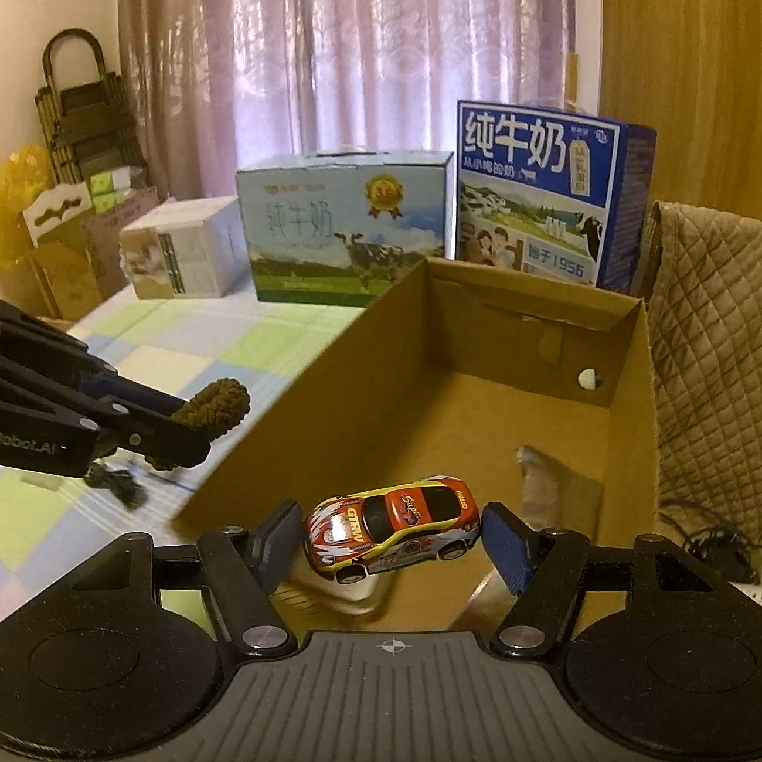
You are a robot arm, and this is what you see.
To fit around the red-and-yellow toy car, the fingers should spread 0.025m.
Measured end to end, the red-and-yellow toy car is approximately 0.055m.
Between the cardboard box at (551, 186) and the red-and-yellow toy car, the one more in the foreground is the red-and-yellow toy car.
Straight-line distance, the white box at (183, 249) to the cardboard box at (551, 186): 0.521m.
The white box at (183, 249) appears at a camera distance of 0.587m.
